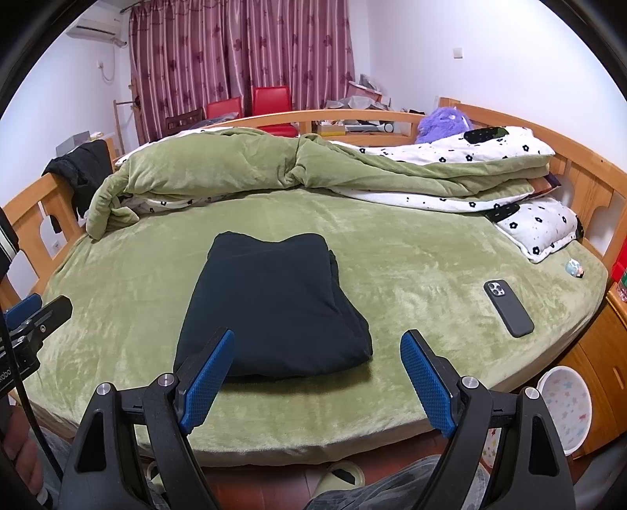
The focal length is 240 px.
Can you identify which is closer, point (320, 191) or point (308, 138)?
point (320, 191)

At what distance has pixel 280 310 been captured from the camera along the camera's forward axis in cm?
35.3

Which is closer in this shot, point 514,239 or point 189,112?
point 514,239

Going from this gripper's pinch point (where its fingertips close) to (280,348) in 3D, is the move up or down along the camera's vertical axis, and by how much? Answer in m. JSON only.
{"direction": "down", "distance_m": 0.068}

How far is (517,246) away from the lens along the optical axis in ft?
1.758

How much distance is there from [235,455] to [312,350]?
0.200 m

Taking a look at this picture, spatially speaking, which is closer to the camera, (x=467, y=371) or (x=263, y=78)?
(x=467, y=371)

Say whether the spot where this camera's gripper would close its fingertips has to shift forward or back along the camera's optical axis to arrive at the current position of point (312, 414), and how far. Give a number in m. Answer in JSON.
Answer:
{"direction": "forward", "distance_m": 0.150}

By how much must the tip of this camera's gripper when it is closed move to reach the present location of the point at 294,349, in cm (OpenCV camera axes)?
(-3.3, 6.8, 16.9)

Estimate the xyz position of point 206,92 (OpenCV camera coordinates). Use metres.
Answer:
(-1.117, -1.737, 1.749)

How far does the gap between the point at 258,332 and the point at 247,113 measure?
235.8 centimetres

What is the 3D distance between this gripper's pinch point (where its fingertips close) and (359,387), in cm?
22.1

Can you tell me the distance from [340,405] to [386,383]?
2.81 inches

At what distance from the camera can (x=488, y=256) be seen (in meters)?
0.506

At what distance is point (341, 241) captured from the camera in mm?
573

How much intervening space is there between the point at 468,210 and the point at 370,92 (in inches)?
70.23

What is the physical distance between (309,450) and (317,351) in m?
0.148

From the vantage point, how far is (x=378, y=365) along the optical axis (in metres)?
0.324

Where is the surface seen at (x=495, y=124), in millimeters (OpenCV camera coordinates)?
(859, -694, 782)

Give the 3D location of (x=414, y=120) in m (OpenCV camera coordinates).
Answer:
(0.547, -0.844, 1.124)

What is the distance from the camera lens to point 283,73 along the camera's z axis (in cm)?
181.8

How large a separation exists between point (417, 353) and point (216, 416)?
1.001 ft

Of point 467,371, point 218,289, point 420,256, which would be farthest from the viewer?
point 420,256

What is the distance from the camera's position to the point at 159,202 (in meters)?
0.739

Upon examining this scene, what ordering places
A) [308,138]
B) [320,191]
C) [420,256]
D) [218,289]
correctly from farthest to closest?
[308,138] > [320,191] > [420,256] > [218,289]

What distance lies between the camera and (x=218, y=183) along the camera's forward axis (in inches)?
29.19

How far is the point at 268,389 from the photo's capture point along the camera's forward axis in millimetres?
303
